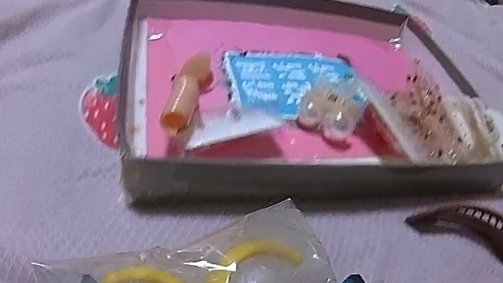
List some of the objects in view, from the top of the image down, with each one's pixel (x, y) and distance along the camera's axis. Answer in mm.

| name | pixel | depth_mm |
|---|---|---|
| blue card | [276, 83] | 311 |
| white hair claw clip | [336, 108] | 270 |

